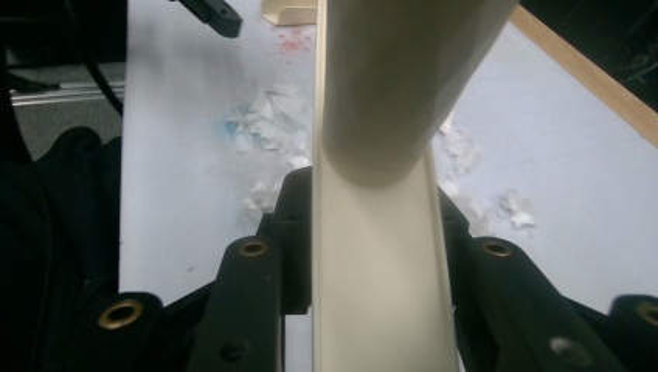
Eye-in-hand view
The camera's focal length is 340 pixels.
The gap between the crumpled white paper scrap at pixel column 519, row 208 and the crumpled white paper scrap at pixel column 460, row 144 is 35 millimeters.
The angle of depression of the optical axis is 53°.
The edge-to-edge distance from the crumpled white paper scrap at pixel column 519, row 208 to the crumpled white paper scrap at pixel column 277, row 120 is 169 millimeters.
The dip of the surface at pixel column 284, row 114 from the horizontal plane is 1°.
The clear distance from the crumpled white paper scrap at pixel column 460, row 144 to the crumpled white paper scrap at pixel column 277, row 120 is 124 millimeters.
